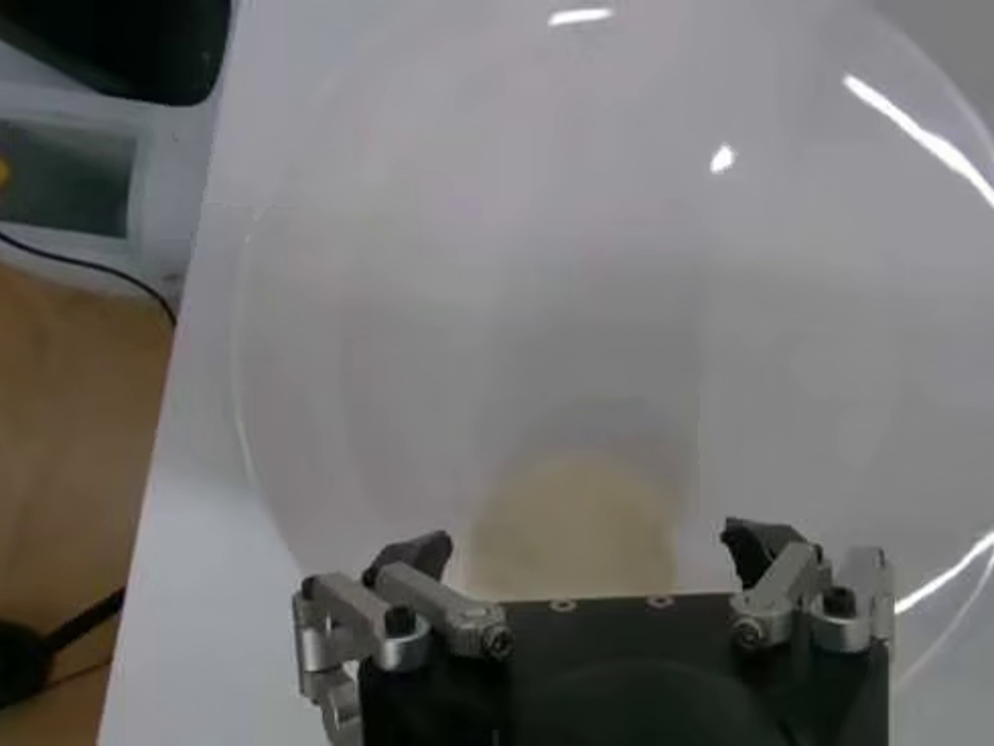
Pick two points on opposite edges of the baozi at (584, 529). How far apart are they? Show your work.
True span ≈ 7.5 cm
Edge pixels: (473, 529), (674, 529)
Apparent span = 674 - 473 = 201 px
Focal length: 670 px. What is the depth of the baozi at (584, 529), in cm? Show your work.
Distance from the camera = focal length * true span / apparent span = 670 * 7.5 / 201 = 25.0 cm
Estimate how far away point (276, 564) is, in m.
0.249
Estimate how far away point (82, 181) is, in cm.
80.5
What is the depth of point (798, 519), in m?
0.257
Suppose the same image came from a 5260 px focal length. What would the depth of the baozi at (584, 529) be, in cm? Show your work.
Distance from the camera = focal length * true span / apparent span = 5260 * 7.5 / 201 = 196.3 cm
